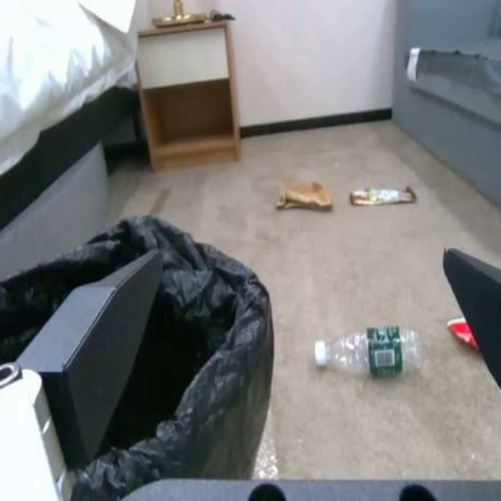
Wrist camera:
For my lab report, what is the width of the green label located at column 385, row 350, in cm? Answer: about 5.2 cm
Who's closer to the camera, the green label located at column 385, row 350 or the black bag located at column 185, row 342? Answer: the black bag
